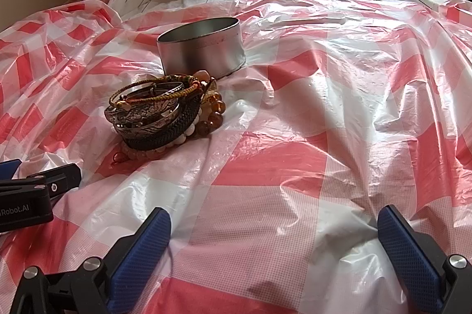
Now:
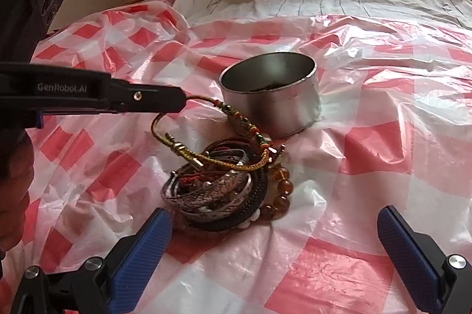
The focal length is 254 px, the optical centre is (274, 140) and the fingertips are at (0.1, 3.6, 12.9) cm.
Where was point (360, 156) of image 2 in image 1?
[281, 76]
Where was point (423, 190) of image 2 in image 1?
[340, 90]
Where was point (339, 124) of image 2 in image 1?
[262, 63]
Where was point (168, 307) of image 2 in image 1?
[118, 208]
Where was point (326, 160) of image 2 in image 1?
[253, 84]
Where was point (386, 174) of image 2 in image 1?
[305, 83]
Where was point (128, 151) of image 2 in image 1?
[76, 105]
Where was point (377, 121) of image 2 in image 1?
[294, 54]
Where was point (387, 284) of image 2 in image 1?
[324, 153]
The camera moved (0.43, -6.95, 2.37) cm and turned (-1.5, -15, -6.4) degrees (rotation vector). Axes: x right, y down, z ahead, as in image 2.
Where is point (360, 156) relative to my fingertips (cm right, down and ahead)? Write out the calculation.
Match in image 1: (281, 76)
Lens distortion: small
Without the rotation = (281, 76) rotated by (1.5, 15, 6.4) degrees = (358, 71)
Shift in y = 71 − 156 = -85 px
Pixels from centre = 71 − 140 = -69 px
Depth = (focal length × move down − pixels from centre × move ahead) / shift = (254 × (-6.95) − (-69) × 2.37) / (-85) = (-1765.3 − (-163.53)) / (-85) = -1601.77 / (-85) = 18.8 cm
Right of the camera ≈ 6.7 cm
Down from the camera ≈ 1.3 cm
From the fingertips = (right, down, depth) − fingertips = (6.7, 1.3, 18.8) − (0.1, 3.6, 12.9) = (6.6, -2.3, 5.9) cm
Between the fingers? no
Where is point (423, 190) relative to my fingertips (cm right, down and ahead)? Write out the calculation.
Match in image 1: (340, 90)
Lens distortion: too large to triangulate
Estimated depth ≈ 14.8 cm
Right of the camera ≈ 10.1 cm
Down from the camera ≈ 3.4 cm
From the fingertips = (right, down, depth) − fingertips = (10.1, 3.4, 14.8) − (0.1, 3.6, 12.9) = (10.0, -0.2, 1.9) cm
Between the fingers? no
